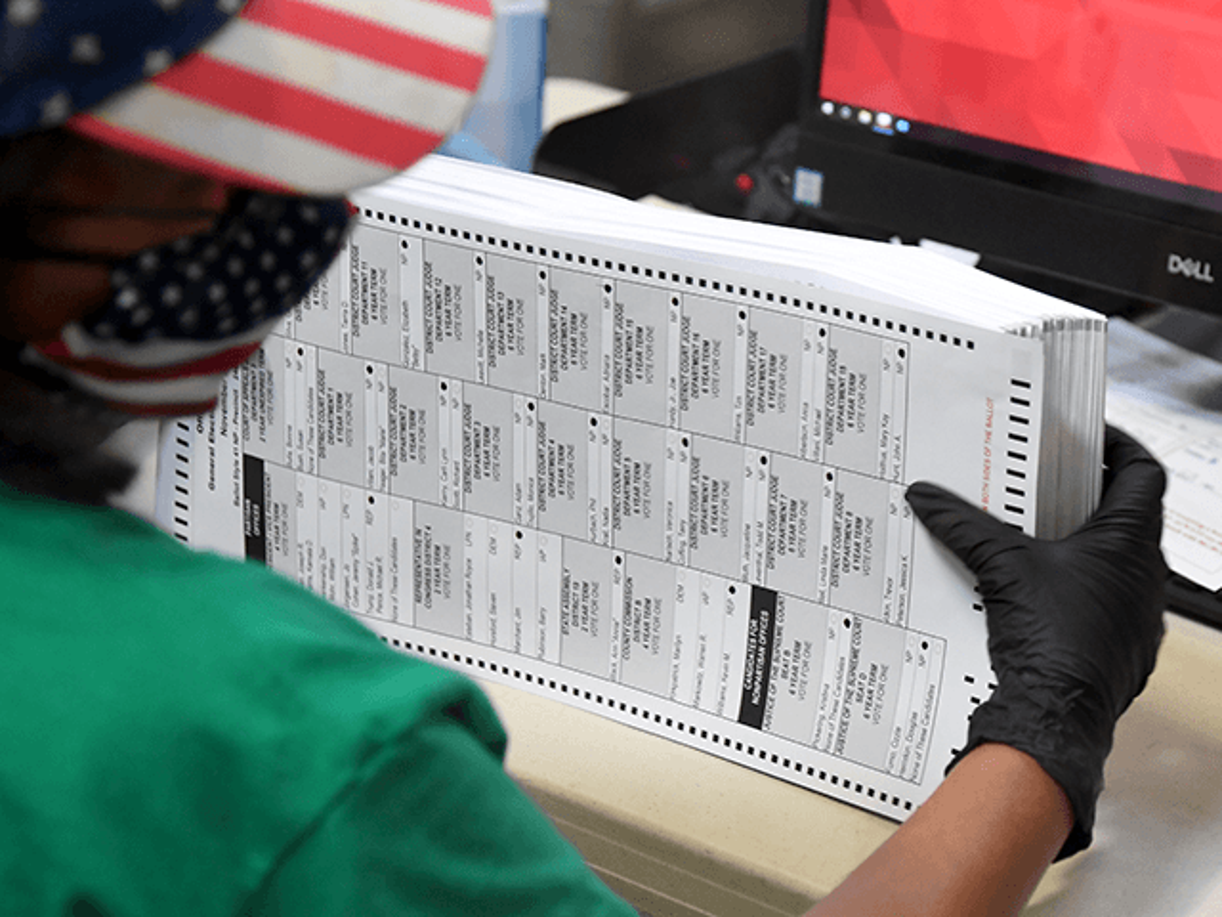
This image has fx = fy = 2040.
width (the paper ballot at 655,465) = 22.7 centimetres.
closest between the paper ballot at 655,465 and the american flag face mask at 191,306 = The american flag face mask.
